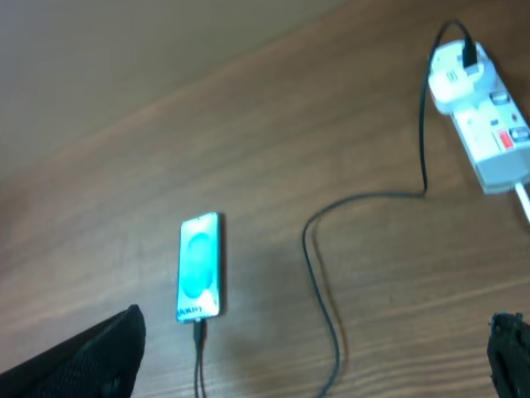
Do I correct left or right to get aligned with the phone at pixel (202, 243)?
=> left
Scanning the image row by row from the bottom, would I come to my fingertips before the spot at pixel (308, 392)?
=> no
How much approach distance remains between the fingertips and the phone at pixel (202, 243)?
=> 35.7 centimetres
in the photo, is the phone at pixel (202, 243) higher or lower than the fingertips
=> higher
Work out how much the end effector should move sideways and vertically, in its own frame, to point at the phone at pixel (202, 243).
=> 16.4 centimetres left, then 19.5 centimetres down
